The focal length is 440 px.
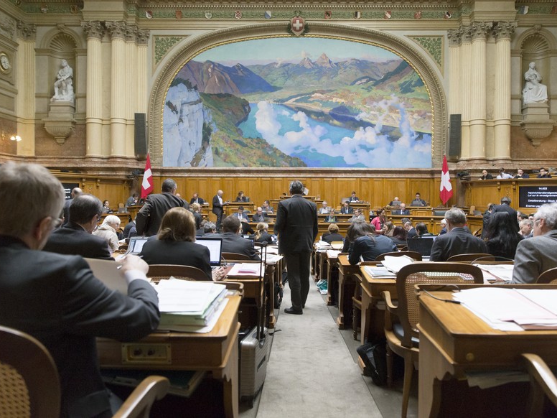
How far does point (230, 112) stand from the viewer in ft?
51.6

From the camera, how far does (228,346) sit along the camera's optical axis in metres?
1.76

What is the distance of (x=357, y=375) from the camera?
142 inches

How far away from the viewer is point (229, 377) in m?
1.83

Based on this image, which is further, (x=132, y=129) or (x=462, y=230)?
(x=132, y=129)

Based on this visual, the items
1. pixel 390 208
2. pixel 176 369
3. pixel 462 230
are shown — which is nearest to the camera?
pixel 176 369

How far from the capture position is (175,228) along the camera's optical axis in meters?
3.09

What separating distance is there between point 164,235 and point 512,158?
582 inches

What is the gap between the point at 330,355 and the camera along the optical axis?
408cm

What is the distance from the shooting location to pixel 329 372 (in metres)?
3.67

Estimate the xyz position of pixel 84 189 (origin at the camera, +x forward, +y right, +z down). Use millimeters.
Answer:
(13530, -5939, -583)

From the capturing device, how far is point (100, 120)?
48.9 feet

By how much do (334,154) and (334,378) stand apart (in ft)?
41.7

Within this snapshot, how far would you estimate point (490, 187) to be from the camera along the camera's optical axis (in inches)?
504

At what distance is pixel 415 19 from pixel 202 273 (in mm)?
15310

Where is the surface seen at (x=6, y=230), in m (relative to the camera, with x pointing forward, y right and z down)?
(1.32, -0.81, 0.07)

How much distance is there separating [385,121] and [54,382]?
15.4 metres

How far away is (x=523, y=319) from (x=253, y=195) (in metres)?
14.5

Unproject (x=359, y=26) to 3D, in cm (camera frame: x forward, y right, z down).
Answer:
(1528, 285, -643)

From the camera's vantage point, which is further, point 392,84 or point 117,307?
point 392,84

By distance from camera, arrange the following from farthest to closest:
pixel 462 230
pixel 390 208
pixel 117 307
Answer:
1. pixel 390 208
2. pixel 462 230
3. pixel 117 307

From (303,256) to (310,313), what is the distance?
77 centimetres

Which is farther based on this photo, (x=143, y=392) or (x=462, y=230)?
(x=462, y=230)
